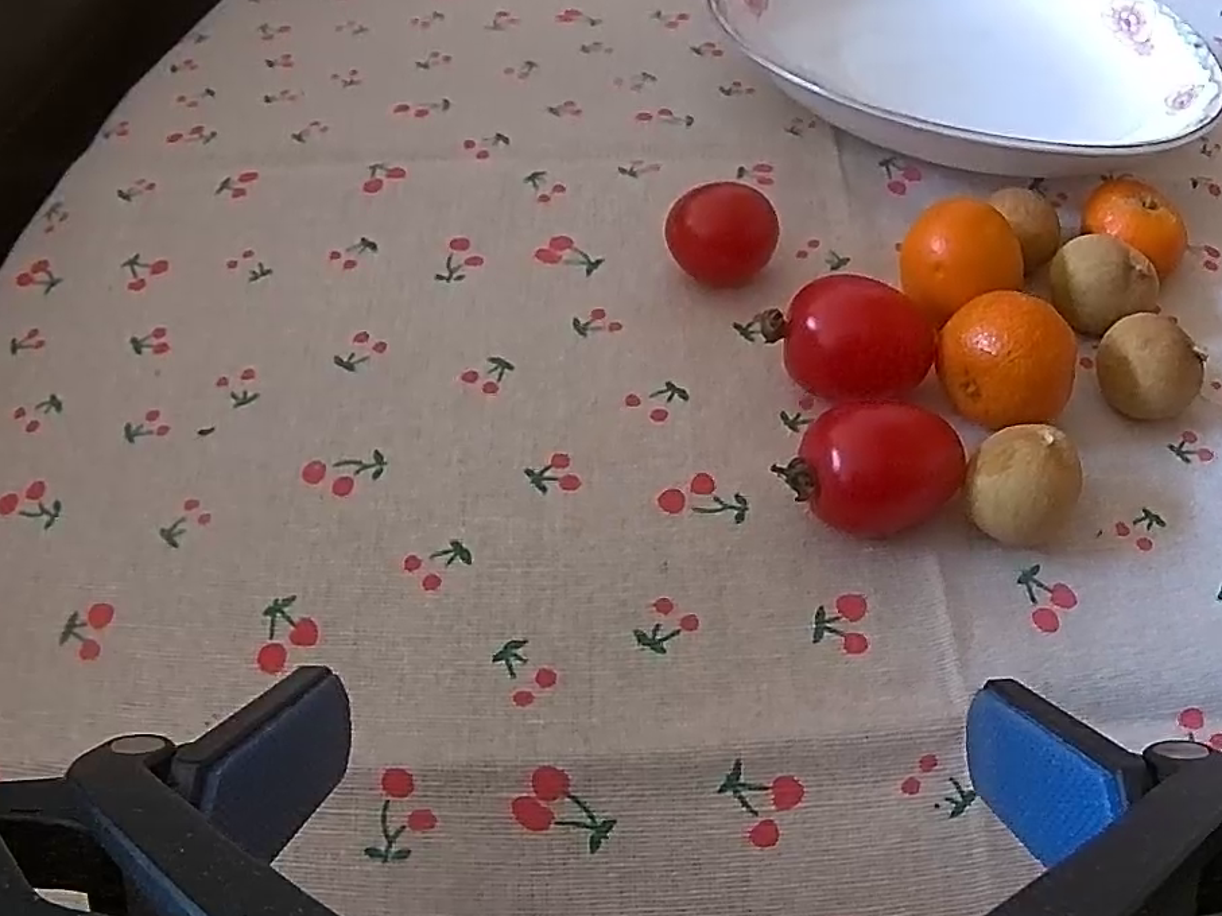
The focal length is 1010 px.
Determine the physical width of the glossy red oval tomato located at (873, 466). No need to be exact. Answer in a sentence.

Measured across, the glossy red oval tomato located at (873, 466) comes to 3 cm.

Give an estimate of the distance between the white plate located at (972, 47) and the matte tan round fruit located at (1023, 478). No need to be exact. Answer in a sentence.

The distance from the white plate located at (972, 47) to the matte tan round fruit located at (1023, 478) is 22 cm.

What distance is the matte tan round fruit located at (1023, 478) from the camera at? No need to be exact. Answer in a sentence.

Measured from the camera, the matte tan round fruit located at (1023, 478) is 20 cm away.

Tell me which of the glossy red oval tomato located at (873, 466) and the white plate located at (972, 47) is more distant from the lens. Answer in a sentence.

From the camera's viewpoint, the farther of the glossy red oval tomato located at (873, 466) and the white plate located at (972, 47) is the white plate.

